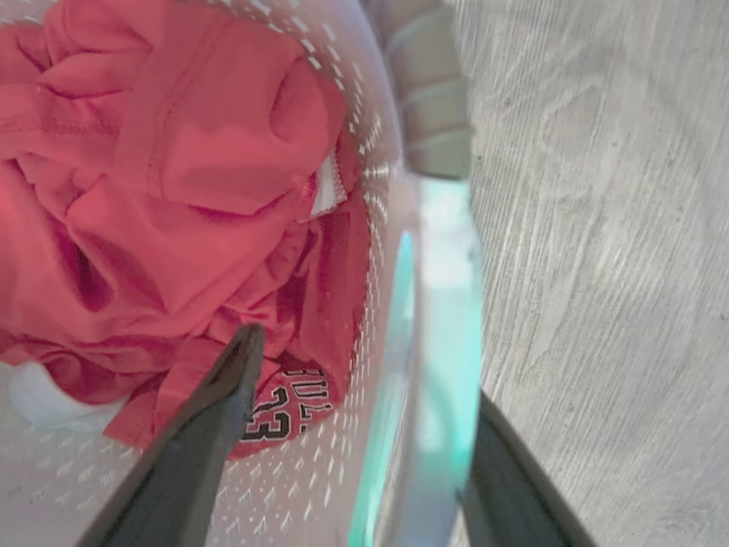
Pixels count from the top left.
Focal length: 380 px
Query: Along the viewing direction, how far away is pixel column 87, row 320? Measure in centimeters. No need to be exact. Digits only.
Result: 14
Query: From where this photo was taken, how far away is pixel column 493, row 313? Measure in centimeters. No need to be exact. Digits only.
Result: 24
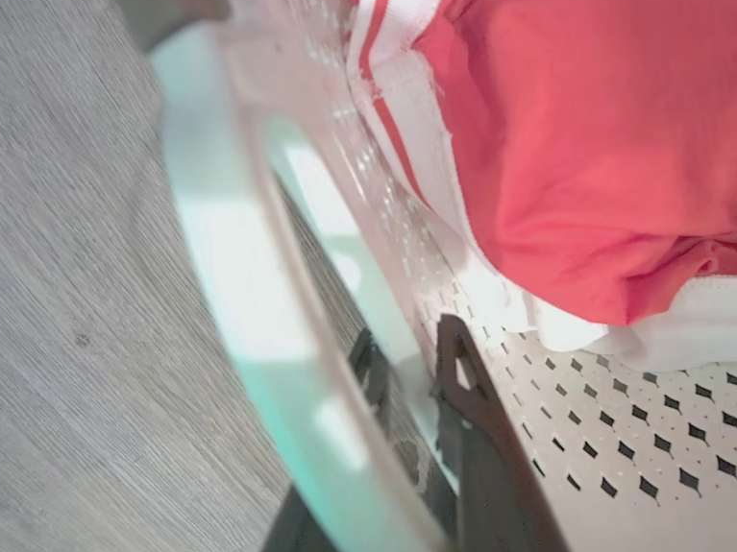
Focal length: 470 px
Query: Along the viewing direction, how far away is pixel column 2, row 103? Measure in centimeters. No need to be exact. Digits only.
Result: 31
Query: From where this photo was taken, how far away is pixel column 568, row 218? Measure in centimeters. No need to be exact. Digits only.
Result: 13
